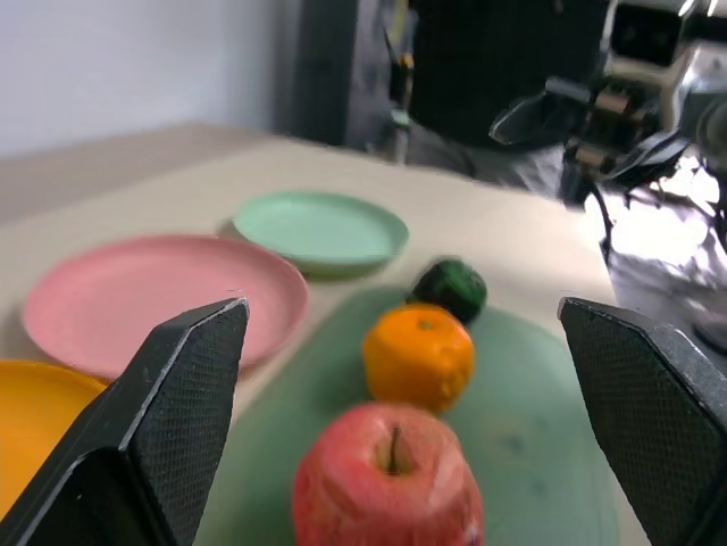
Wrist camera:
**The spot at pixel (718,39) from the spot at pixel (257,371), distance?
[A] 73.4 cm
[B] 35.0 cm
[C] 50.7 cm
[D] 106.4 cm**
B

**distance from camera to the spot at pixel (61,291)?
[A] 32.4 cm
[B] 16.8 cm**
A

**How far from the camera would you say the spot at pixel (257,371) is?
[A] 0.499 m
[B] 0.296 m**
B

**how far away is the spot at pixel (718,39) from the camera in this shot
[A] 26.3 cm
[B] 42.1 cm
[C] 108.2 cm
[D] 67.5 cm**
A

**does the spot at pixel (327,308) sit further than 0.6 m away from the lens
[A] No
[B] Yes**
A

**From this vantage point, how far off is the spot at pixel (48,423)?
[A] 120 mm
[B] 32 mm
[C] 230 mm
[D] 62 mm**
C

